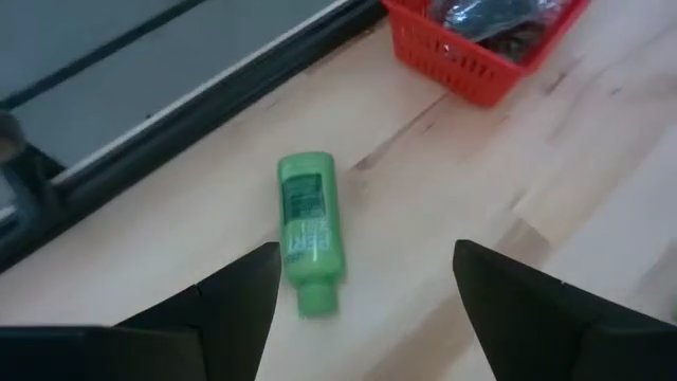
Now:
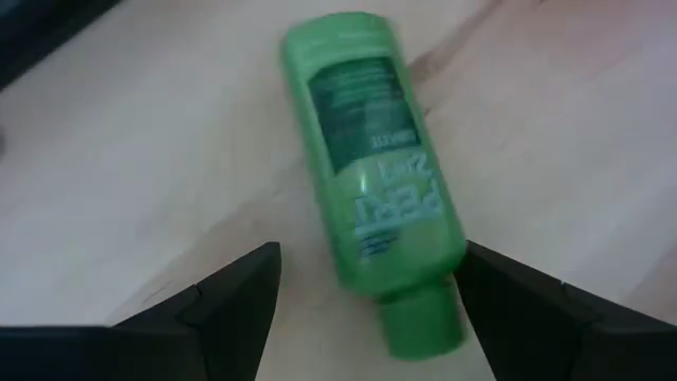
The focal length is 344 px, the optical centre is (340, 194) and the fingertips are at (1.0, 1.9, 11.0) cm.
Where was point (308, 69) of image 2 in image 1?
[284, 178]
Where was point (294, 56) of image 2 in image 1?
[282, 171]
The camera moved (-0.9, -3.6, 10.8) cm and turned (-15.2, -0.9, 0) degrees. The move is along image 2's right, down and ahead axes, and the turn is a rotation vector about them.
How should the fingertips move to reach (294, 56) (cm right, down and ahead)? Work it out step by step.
Match in image 1: (282, 171)
Lens distortion: too large to triangulate
Depth ≈ 9.6 cm
Right of the camera = (x − centre x) × depth / focal length = (294 − 340) × 9.6 / 344 = -1.3 cm
Down from the camera = (y − centre y) × depth / focal length = (56 − 194) × 9.6 / 344 = -3.9 cm
Offset = (right, down, depth) − fingertips = (-1.3, -3.9, 9.6) − (1.0, 1.9, 11.0) = (-2.3, -5.8, -1.4) cm
Would closing now pinch that exact spot? no
